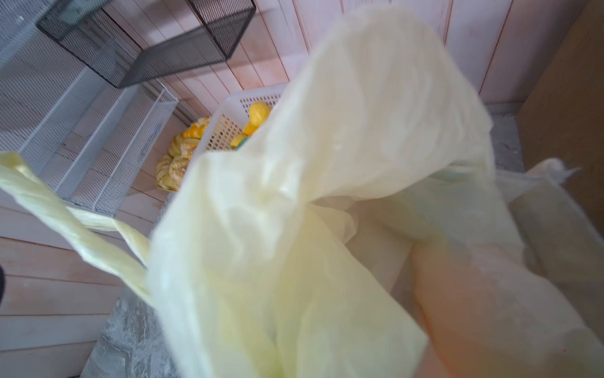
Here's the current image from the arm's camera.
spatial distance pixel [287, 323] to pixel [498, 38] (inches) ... 17.8
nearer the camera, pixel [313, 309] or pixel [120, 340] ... pixel [313, 309]
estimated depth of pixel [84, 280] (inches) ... 21.5
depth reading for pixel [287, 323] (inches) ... 2.9
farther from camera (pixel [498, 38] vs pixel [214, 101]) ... pixel [214, 101]
